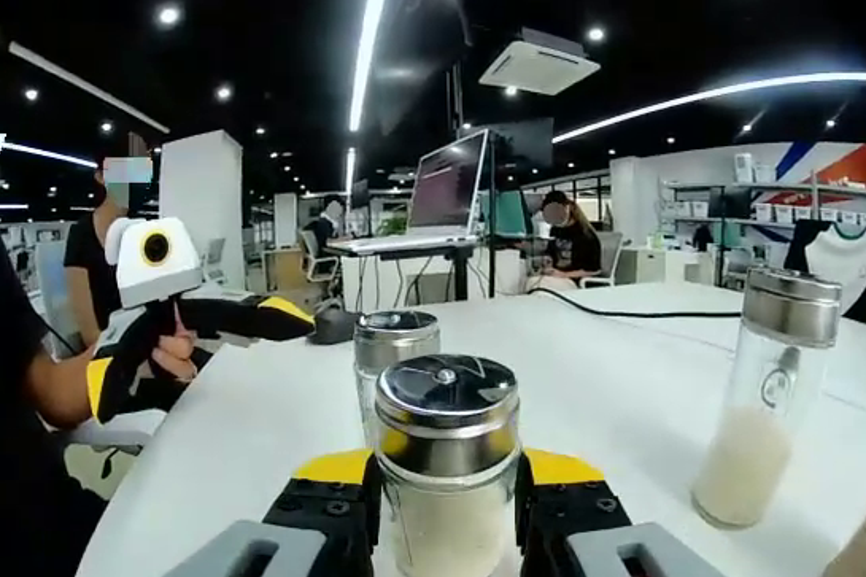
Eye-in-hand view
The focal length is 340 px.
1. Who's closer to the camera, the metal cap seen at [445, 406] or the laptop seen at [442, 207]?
metal cap
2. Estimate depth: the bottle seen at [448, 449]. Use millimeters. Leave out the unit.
81
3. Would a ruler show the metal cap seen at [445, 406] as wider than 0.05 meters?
no
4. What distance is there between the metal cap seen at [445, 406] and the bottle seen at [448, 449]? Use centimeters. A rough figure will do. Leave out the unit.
1
